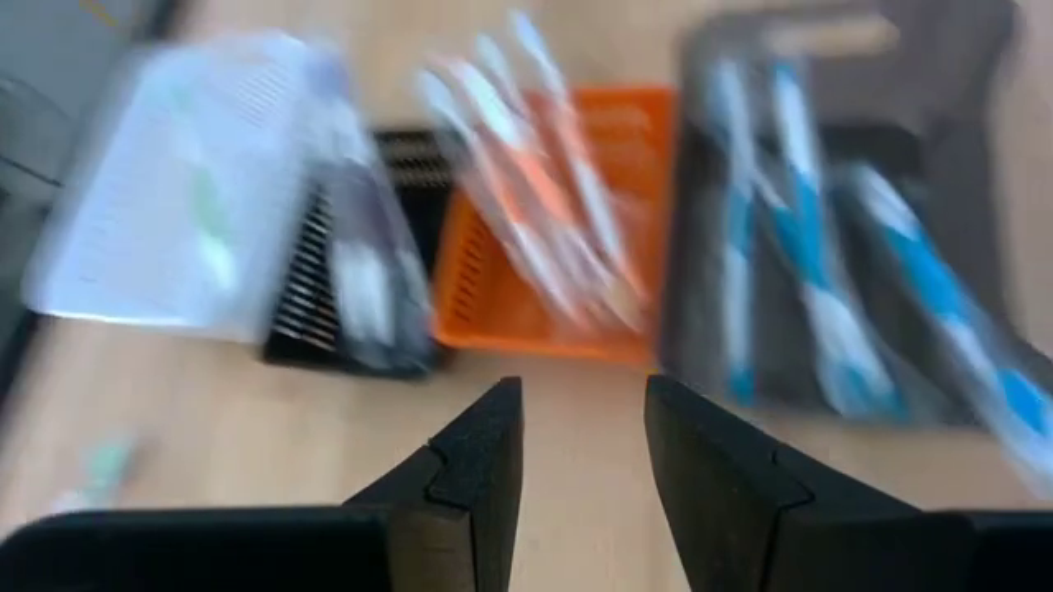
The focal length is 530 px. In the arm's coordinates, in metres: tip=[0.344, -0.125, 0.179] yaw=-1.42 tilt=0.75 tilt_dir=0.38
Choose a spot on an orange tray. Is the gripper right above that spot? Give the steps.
Orange tray: at (491, 314)
Spot straight below the gripper: (626, 466)
Error right in the image ≈ -0.073 m
Error up in the image ≈ 0.087 m
Image right, in the arm's axes = (cos(yaw), sin(yaw)) = (cos(-1.42), sin(-1.42)) = (0.150, -0.989)
Image up, in the arm's axes = (-sin(yaw), cos(yaw)) = (0.989, 0.150)
Move = error right × image right + error up × image up = -0.073 × (0.150, -0.989) + 0.087 × (0.989, 0.150) = (0.075, 0.085) m
Goal = tip + move = (0.344, -0.125) + (0.075, 0.085) = (0.419, -0.040) m
Length of the move = √(0.075² + 0.085²) = 0.113 m
Lined up (within 0.02 m)? 0.113 ≥ 0.02, so no
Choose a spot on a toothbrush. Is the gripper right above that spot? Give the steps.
Toothbrush: at (853, 377)
Spot straight below the gripper: (626, 466)
Error right in the image ≈ 0.107 m
Error up in the image ≈ 0.034 m
Image right, in the arm's axes = (cos(yaw), sin(yaw)) = (cos(-1.42), sin(-1.42)) = (0.150, -0.989)
Image up, in the arm's axes = (-sin(yaw), cos(yaw)) = (0.989, 0.150)
Move = error right × image right + error up × image up = 0.107 × (0.150, -0.989) + 0.034 × (0.989, 0.150) = (0.050, -0.101) m
Goal = tip + move = (0.344, -0.125) + (0.050, -0.101) = (0.394, -0.226) m
Length of the move = √(0.050² + (-0.101)²) = 0.113 m
Lined up (within 0.02 m)? 0.113 ≥ 0.02, so no
